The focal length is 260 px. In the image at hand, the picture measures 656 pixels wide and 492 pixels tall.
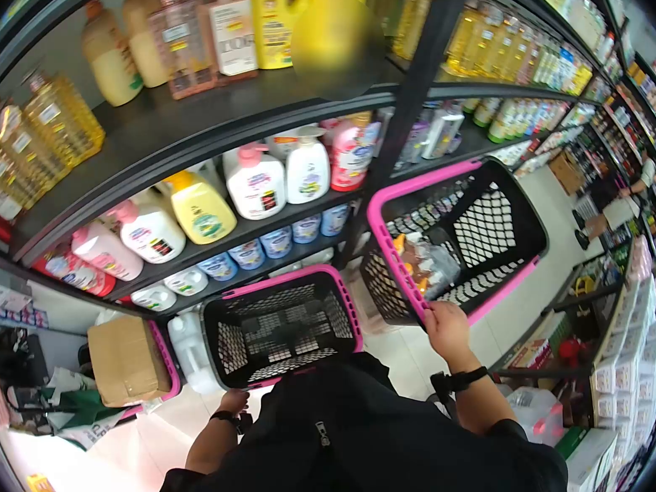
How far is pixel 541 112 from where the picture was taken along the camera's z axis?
75.2 centimetres

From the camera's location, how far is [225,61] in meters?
0.300

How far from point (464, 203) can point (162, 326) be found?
127.2 cm

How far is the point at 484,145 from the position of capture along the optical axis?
33.82 inches

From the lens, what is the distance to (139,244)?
0.433m

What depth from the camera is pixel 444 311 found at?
0.458 meters

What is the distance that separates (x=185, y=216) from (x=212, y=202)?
6.4 centimetres

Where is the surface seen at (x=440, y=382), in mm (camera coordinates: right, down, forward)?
(227, 275, 434)

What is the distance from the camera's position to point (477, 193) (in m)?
0.805

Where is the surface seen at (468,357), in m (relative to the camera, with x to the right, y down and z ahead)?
(0.259, 0.207, 0.395)

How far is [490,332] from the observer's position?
4.427 ft

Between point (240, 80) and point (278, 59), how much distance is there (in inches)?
2.91

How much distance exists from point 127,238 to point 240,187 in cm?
27.0

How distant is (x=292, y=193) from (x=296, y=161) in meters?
0.102

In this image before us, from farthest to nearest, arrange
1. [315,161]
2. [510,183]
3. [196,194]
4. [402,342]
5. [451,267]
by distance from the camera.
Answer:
[402,342], [451,267], [510,183], [315,161], [196,194]

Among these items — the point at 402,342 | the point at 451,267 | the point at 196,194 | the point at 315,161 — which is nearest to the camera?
the point at 196,194

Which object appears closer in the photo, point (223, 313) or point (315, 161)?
point (315, 161)

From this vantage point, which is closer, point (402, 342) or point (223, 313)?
point (223, 313)

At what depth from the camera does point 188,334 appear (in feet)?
2.788

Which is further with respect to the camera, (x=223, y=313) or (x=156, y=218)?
(x=223, y=313)

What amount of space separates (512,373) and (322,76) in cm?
169.1

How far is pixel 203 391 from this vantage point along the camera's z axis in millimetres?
765

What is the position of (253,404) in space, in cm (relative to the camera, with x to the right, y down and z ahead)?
(-21.3, 46.2, 62.8)
